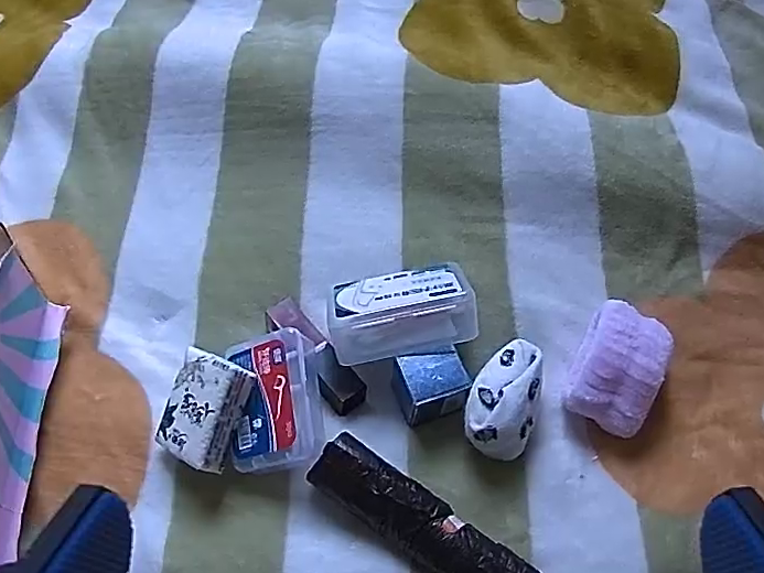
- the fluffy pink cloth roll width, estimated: 56 millimetres
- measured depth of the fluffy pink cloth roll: 389 millimetres
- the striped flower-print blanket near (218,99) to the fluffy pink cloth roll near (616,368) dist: 356 millimetres
